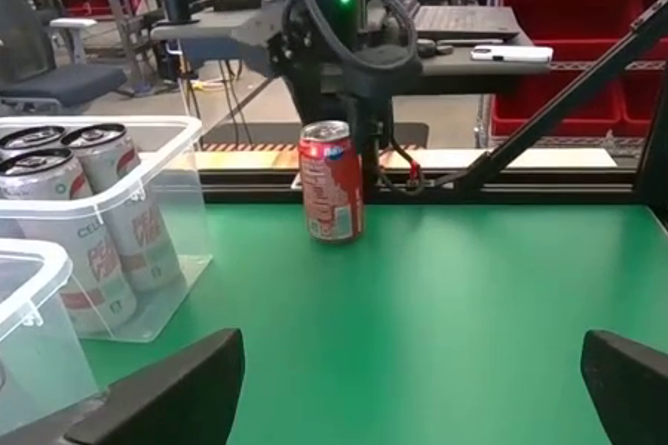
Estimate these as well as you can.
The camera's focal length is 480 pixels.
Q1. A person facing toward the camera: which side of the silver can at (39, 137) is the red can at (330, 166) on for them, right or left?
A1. left

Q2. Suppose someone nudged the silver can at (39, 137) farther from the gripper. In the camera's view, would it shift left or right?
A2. left

